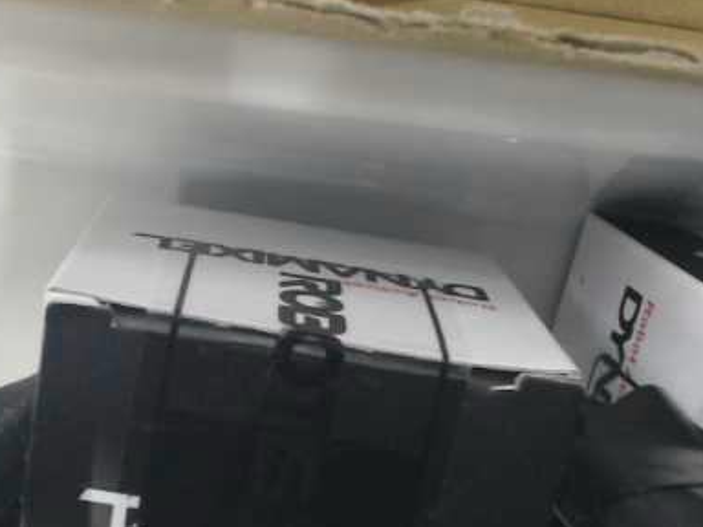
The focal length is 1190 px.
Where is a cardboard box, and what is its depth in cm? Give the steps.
Position in the image: (304, 427)
Edge pixels: (33, 431), (549, 508)
Size in the image = sqrt((549 - 33)**2 + (508 - 431)**2) = 522 px
Physical size ~ 5.2 cm
Depth = focal length * physical size / size in the image = 1190 * 5.2 / 522 = 11.9 cm
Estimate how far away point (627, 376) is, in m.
0.122
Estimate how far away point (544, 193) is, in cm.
13.8
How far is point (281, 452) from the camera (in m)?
0.118
